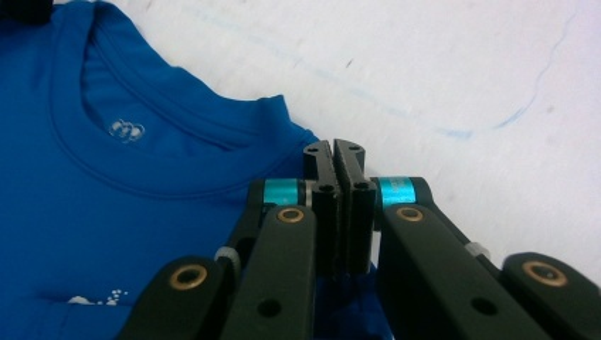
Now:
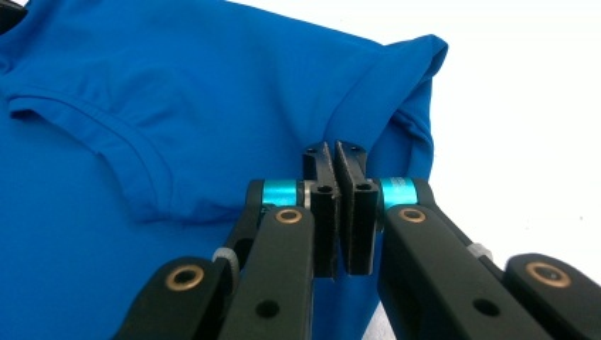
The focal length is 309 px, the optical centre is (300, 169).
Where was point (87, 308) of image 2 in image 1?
out of view
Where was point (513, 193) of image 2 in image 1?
out of view
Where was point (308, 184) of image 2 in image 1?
on the gripper
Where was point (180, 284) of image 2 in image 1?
on the gripper
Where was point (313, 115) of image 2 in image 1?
hidden
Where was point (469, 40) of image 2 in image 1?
[528, 119]
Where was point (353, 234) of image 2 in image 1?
on the gripper
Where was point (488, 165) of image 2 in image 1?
out of view
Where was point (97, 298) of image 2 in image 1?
out of view
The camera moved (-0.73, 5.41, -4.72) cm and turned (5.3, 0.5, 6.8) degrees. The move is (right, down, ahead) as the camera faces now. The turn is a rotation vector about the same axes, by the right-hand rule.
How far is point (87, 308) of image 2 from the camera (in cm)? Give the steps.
Same point in image 1: out of view, so can't triangulate
Estimated depth ≈ 10.5 cm
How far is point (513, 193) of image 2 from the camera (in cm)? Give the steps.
Same point in image 1: out of view, so can't triangulate
Estimated depth ≈ 12.5 cm
